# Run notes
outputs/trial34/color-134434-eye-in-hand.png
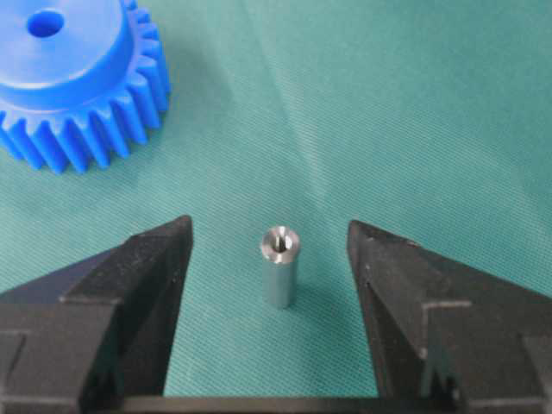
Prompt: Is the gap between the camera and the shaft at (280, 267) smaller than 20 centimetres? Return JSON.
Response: {"estimate": true}

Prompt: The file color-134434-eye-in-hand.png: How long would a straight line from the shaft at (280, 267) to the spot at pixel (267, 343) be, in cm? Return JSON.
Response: {"estimate_cm": 4.5}

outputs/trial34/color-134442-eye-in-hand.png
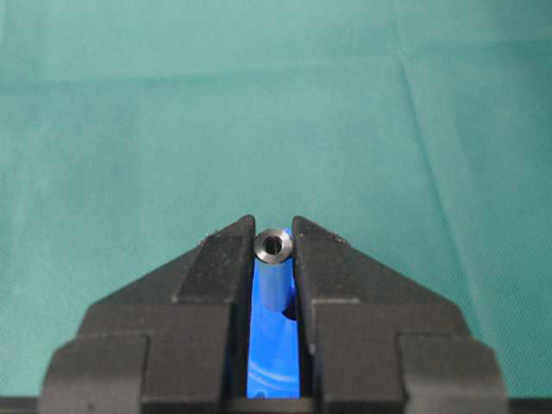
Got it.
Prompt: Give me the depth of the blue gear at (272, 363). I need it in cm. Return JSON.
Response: {"estimate_cm": 20.5}

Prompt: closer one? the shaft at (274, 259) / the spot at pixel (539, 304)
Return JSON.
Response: {"estimate": "shaft at (274, 259)"}

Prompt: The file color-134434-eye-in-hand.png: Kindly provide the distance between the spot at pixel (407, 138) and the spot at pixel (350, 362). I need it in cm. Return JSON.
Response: {"estimate_cm": 9.9}

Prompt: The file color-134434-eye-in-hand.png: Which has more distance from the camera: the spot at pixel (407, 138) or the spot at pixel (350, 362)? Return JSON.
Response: {"estimate": "spot at pixel (407, 138)"}

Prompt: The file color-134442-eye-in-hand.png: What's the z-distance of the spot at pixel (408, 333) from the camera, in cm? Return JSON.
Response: {"estimate_cm": 8.6}

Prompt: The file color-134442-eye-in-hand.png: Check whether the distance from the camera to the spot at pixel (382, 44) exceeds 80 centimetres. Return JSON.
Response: {"estimate": false}

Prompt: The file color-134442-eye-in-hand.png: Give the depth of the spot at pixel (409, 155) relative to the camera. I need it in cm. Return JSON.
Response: {"estimate_cm": 30.2}

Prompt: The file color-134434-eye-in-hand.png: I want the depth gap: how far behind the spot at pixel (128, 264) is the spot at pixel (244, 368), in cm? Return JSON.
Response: {"estimate_cm": 8.5}

